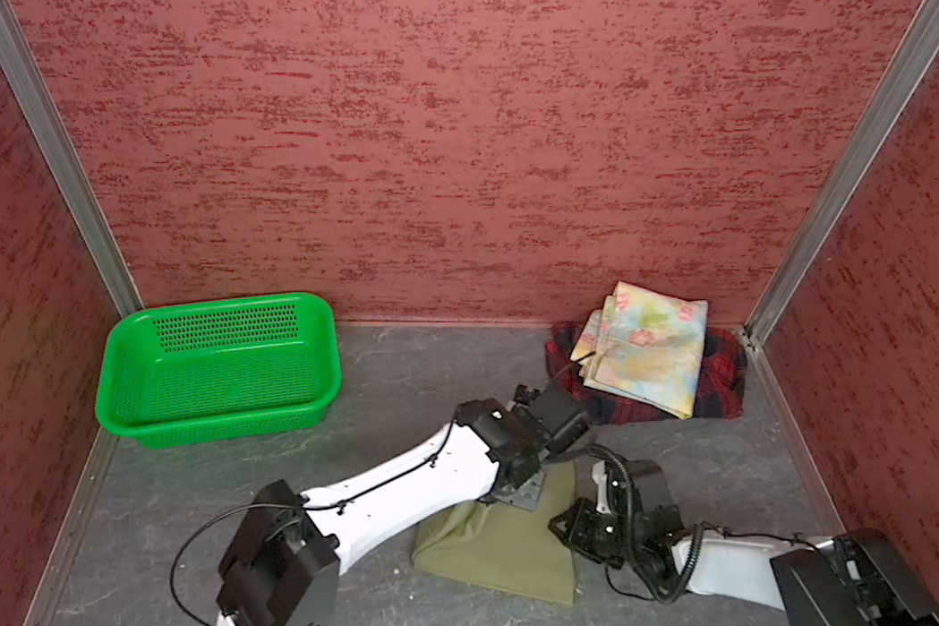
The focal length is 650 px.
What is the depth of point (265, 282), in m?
1.197
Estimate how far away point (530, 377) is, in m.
1.171
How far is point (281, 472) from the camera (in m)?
1.038
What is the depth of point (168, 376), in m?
1.151
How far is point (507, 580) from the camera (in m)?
0.898
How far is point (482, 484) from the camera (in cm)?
60.4
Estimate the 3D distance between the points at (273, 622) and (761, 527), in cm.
78.8
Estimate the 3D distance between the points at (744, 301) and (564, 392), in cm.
73.9
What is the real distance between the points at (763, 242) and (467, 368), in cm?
56.3
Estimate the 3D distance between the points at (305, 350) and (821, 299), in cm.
89.8
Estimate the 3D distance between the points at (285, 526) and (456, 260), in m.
0.721
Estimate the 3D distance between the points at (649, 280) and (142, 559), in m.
0.969
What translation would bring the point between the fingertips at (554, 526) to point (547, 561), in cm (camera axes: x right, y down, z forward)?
-2.4, 3.5, -6.9
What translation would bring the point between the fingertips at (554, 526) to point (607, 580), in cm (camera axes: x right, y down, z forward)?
4.3, 4.4, -12.5
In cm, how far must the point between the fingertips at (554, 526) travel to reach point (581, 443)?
17.3
